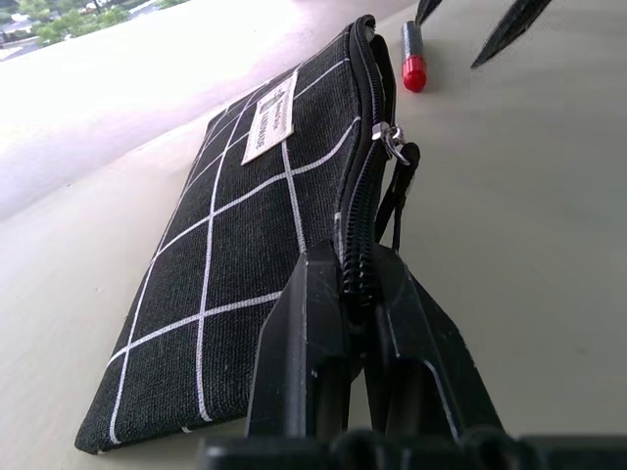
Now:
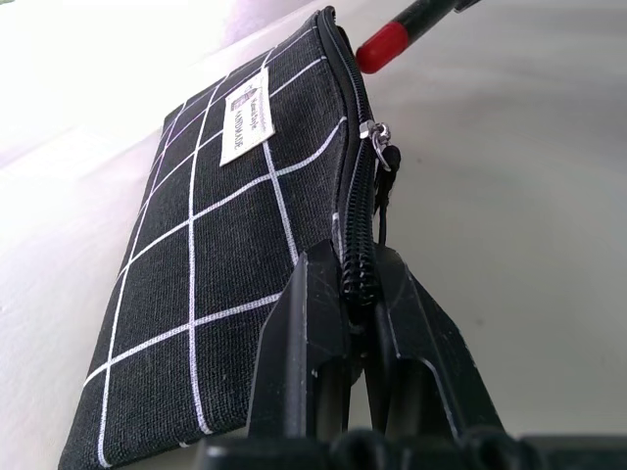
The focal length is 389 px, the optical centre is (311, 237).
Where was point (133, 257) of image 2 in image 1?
[160, 250]
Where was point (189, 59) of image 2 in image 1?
[248, 71]
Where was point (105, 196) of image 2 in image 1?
[151, 194]
